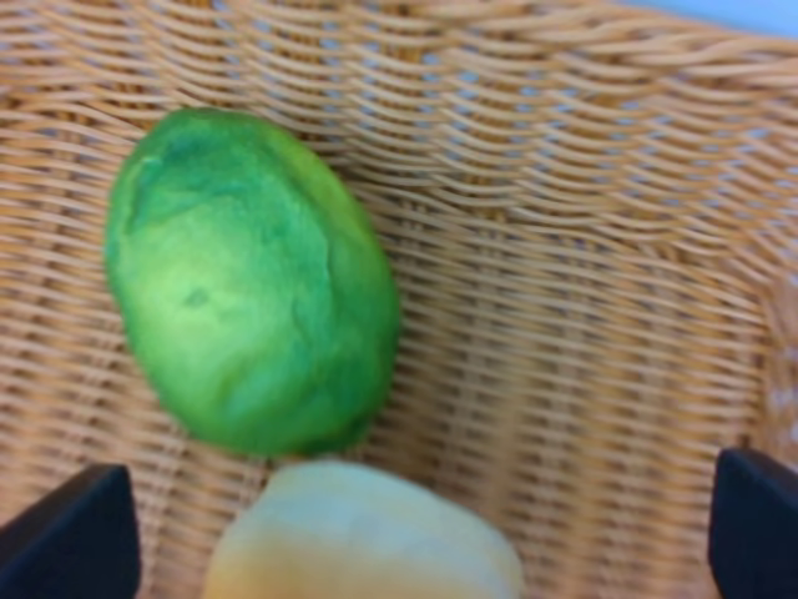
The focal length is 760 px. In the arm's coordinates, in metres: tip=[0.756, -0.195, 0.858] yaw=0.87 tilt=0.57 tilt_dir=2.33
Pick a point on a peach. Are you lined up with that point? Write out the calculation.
Peach: at (362, 530)
Going straight down, the gripper lands at: (390, 473)
Offset right in the picture ≈ -0.007 m
Offset up in the picture ≈ -0.011 m
Picture right, in the arm's axes = (cos(yaw), sin(yaw)) = (cos(0.87), sin(0.87)) = (0.645, 0.764)
Picture up, in the arm's axes = (-sin(yaw), cos(yaw)) = (-0.764, 0.645)
Move = offset right · picture right + offset up · picture up = -0.007 · (0.645, 0.764) + (-0.011) · (-0.764, 0.645) = (0.004, -0.012) m
New position = tip + move = (0.756, -0.195) + (0.004, -0.012) = (0.760, -0.207) m
Length of the move = √(0.004² + (-0.012)²) = 0.013 m
Lined up (within 0.02 m)? 0.013 < 0.02, so yes
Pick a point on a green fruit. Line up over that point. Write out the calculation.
Green fruit: at (249, 282)
Going straight down, the gripper lands at: (390, 473)
Offset right in the picture ≈ -0.031 m
Offset up in the picture ≈ 0.042 m
Picture right, in the arm's axes = (cos(yaw), sin(yaw)) = (cos(0.87), sin(0.87)) = (0.645, 0.764)
Picture up, in the arm's axes = (-sin(yaw), cos(yaw)) = (-0.764, 0.645)
Move = offset right · picture right + offset up · picture up = -0.031 · (0.645, 0.764) + 0.042 · (-0.764, 0.645) = (-0.052, 0.003) m
New position = tip + move = (0.756, -0.195) + (-0.052, 0.003) = (0.704, -0.192) m
Length of the move = √((-0.052)² + 0.003²) = 0.052 m
Lined up already (within 0.02 m)? 0.052 ≥ 0.02, so no
